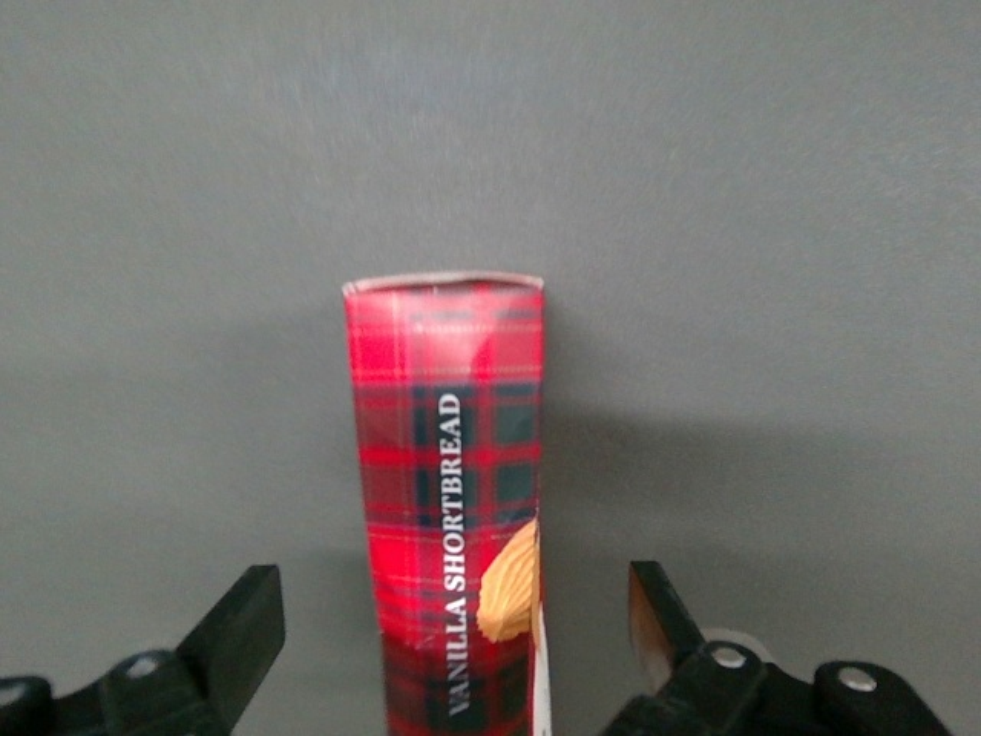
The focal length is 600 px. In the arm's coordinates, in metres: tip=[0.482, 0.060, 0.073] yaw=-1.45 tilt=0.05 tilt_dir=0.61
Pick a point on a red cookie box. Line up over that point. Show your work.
Red cookie box: at (448, 491)
Where the gripper would land: (450, 566)
Offset right in the picture ≈ 0.003 m
Offset up in the picture ≈ 0.032 m
Picture right, in the arm's axes = (cos(yaw), sin(yaw)) = (cos(-1.45), sin(-1.45)) = (0.121, -0.993)
Picture up, in the arm's axes = (-sin(yaw), cos(yaw)) = (0.993, 0.121)
Move = offset right × picture right + offset up × picture up = 0.003 × (0.121, -0.993) + 0.032 × (0.993, 0.121) = (0.032, 0.001) m
New position = tip + move = (0.482, 0.060) + (0.032, 0.001) = (0.514, 0.061) m
Distance to move = √(0.032² + 0.001²) = 0.032 m
Already lined up (within 0.02 m)? 0.032 ≥ 0.02, so no
